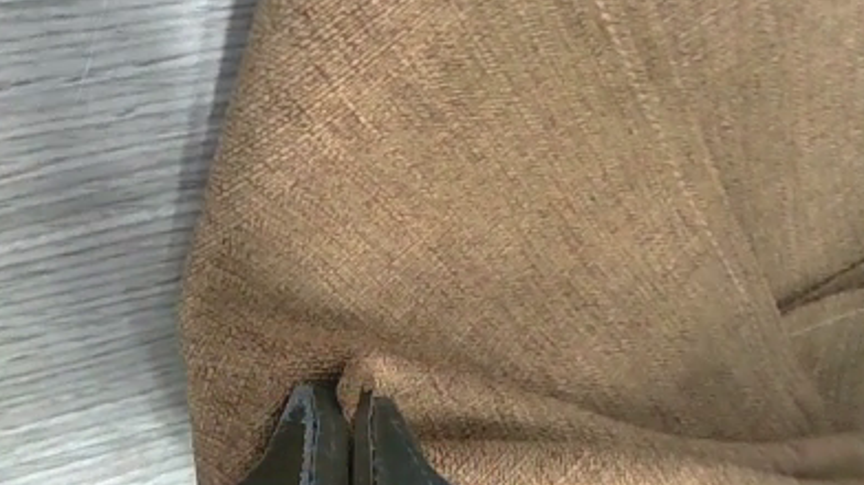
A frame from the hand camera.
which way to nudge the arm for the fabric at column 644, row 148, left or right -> right
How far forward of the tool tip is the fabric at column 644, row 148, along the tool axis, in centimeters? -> 5.0
